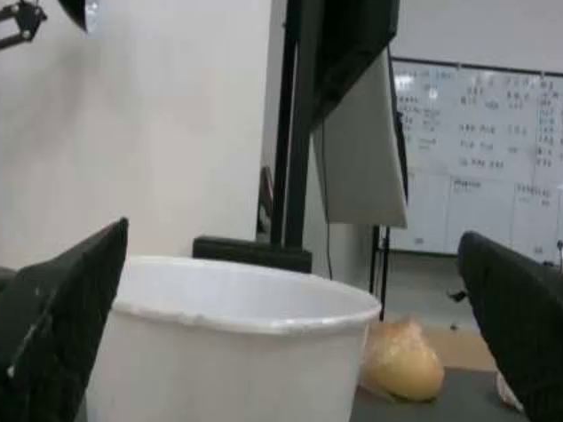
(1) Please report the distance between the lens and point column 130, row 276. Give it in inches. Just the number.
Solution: 15
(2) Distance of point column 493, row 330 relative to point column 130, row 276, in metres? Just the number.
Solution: 0.33
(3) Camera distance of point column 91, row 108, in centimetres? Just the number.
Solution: 83
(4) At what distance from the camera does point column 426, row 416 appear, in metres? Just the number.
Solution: 0.42
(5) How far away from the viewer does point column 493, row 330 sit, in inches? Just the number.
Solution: 4
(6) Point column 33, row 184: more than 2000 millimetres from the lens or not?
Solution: no
